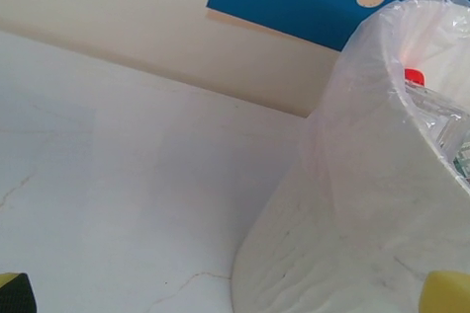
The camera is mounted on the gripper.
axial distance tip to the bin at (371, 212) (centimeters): 9.8
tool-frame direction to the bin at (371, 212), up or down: down
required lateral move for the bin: right
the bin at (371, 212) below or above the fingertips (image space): above
